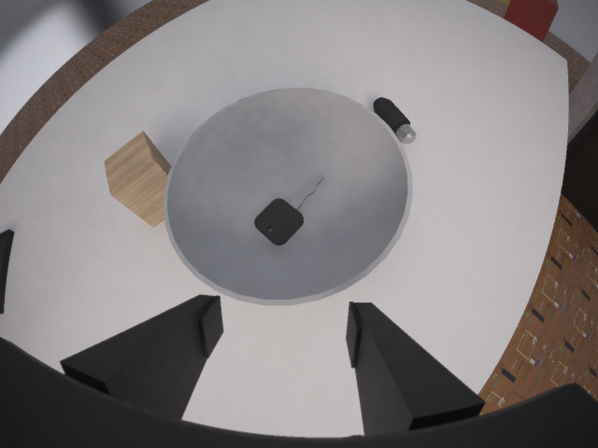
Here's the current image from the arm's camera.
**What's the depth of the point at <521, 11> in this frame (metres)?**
~0.935 m

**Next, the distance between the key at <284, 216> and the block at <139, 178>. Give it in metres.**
~0.102 m

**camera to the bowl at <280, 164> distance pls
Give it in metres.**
~0.204 m

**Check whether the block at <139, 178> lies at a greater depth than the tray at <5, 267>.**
no

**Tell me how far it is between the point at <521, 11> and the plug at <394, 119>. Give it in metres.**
~2.094 m

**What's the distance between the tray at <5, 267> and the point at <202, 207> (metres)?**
~0.329 m

